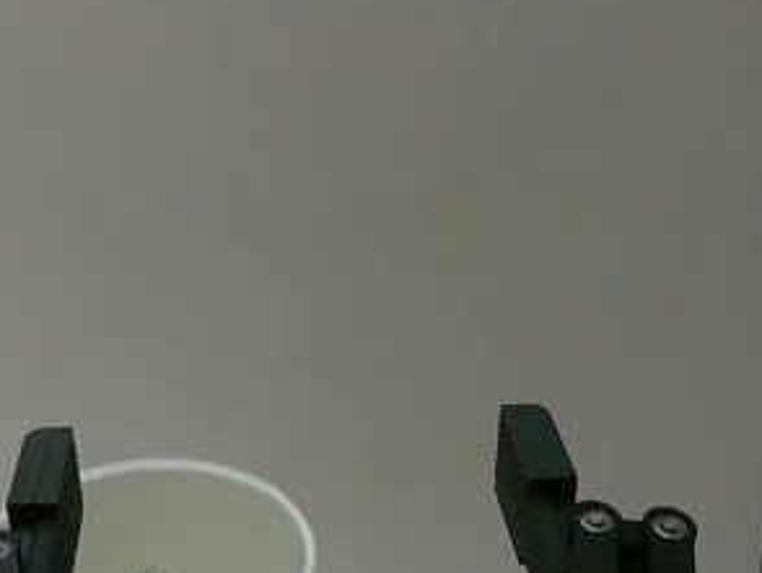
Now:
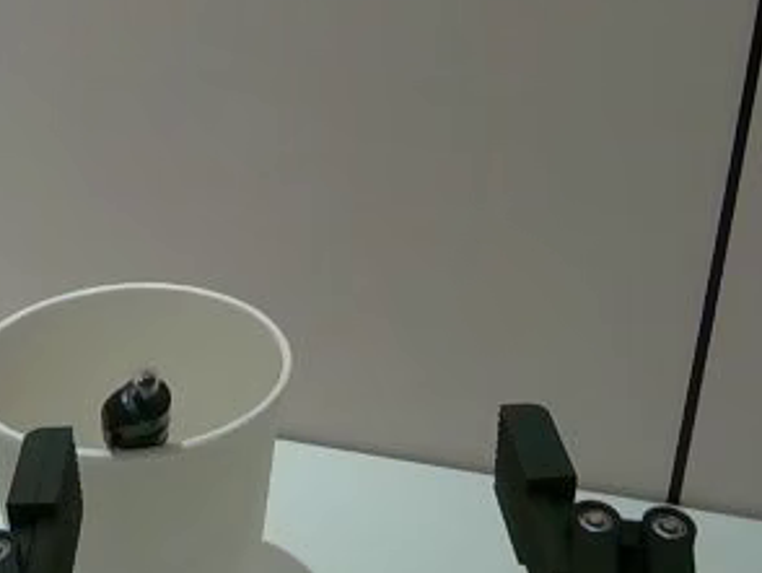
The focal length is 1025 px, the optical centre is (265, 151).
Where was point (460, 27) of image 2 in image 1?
[482, 170]
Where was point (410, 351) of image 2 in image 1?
[446, 515]
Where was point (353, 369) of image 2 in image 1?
[385, 535]
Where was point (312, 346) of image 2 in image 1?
[340, 510]
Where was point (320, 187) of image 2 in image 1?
[341, 341]
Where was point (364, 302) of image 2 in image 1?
[393, 462]
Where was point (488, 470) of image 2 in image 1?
out of view
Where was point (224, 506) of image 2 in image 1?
out of view
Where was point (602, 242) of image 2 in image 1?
[648, 395]
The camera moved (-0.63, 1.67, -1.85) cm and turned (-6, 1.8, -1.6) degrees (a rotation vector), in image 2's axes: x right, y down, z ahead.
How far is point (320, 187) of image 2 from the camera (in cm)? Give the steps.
In image 1: (341, 341)
Lens distortion: small
Corrected for the turn = (341, 341) rotated by (6, -1.8, 1.6) degrees = (304, 233)
Shift in y = 233 - 187 = 46 px
Pixels from centre = 233 - 151 = 82 px
Depth = (focal length × move down - pixels from centre × move ahead) / shift = (1025 × 1.67 - 82 × (-1.85)) / 46 = (1711.75 - (-151.7)) / 46 = 1863.45 / 46 = 40.5 cm
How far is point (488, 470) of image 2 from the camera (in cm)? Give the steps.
In image 1: out of view, so can't triangulate
Depth by eye ≈ 42.7 cm
